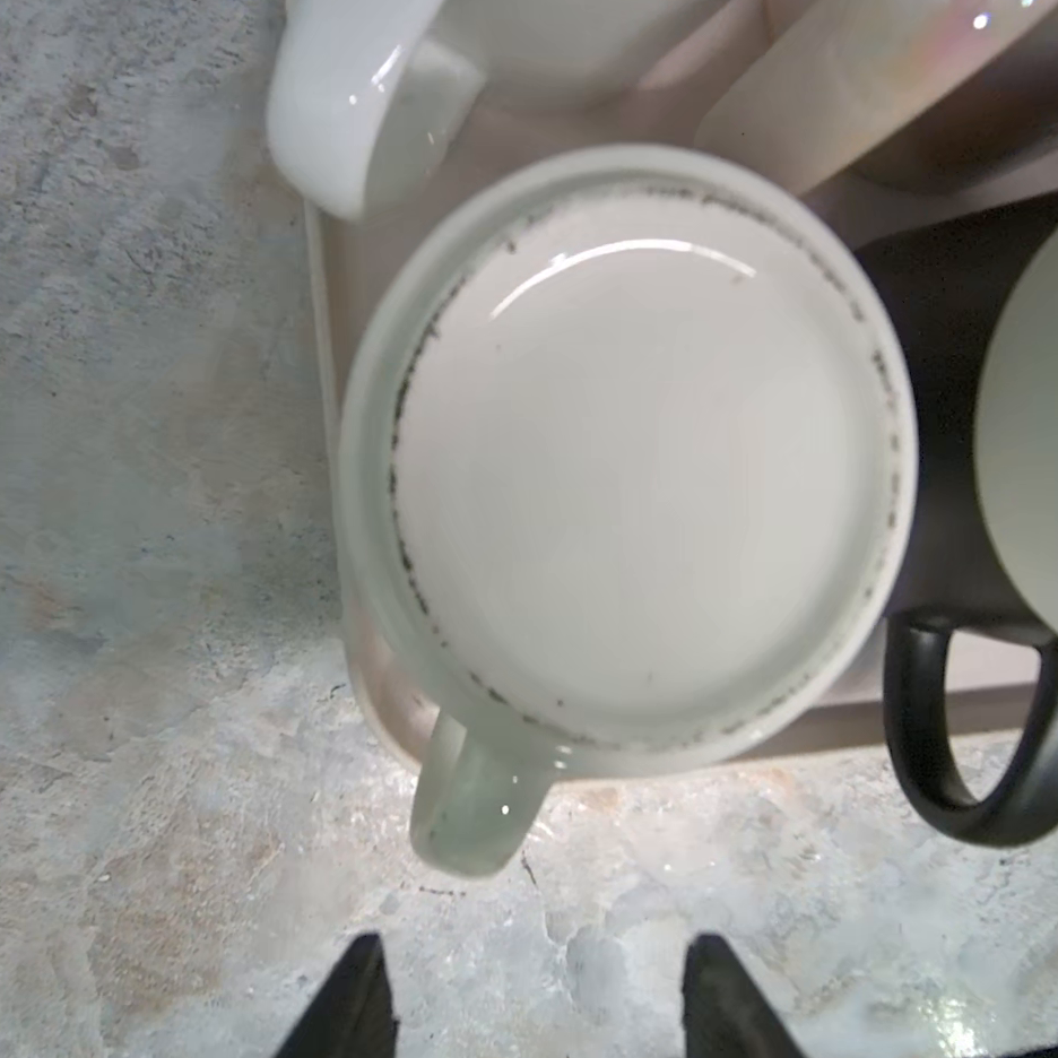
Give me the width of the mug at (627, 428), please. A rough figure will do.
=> ~0.08 meters
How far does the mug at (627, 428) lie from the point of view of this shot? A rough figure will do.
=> ~0.11 meters
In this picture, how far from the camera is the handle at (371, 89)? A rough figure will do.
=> ~0.10 meters
